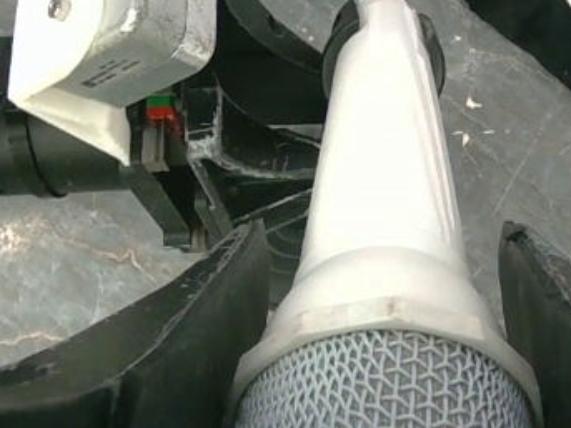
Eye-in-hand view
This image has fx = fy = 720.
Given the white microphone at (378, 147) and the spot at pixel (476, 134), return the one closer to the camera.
white microphone at (378, 147)
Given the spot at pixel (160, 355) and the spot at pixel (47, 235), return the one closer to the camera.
spot at pixel (160, 355)
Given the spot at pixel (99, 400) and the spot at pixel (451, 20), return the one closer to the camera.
spot at pixel (99, 400)
